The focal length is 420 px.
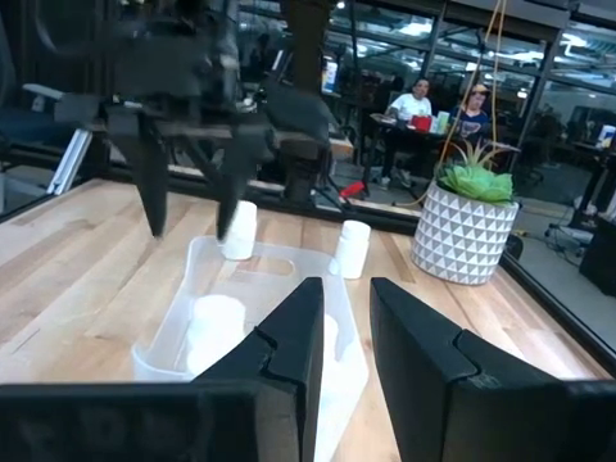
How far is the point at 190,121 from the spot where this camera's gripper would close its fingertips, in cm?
21.3

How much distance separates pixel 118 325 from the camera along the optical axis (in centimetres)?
38.2

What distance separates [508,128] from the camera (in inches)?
150.50

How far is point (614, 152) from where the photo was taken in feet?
9.959

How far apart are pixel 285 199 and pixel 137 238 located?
0.286 m

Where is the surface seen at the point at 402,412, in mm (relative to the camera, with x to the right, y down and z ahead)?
(19, 36, 83)

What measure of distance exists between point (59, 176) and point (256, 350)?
723mm

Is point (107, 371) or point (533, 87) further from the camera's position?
point (533, 87)

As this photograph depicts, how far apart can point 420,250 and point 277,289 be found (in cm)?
26.6

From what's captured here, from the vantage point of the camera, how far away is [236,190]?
0.989 ft

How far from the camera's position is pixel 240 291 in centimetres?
45.8

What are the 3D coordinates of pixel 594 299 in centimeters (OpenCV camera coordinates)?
(185.2, 44.3, 263.7)

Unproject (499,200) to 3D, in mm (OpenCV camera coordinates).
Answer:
(268, -42, 577)

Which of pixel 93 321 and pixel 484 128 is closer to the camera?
pixel 93 321

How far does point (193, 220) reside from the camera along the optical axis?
651 mm

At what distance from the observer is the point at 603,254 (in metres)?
2.802

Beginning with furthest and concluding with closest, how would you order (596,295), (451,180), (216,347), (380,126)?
(380,126)
(596,295)
(451,180)
(216,347)

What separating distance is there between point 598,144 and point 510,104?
863 mm

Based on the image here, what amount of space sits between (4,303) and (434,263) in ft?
1.706

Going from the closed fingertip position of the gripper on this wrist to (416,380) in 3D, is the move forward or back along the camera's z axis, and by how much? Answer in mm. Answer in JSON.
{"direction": "back", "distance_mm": 34}

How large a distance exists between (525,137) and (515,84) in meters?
0.507

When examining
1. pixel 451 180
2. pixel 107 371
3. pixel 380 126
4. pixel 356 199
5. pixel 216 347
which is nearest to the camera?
pixel 216 347

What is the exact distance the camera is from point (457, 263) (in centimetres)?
59.8

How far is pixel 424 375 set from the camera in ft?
0.233

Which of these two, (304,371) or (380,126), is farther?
(380,126)

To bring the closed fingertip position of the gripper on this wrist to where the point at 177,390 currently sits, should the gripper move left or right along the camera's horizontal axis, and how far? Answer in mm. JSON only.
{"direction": "left", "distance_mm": 23}

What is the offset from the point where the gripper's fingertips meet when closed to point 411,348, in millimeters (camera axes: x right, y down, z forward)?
(6, 3, -33)
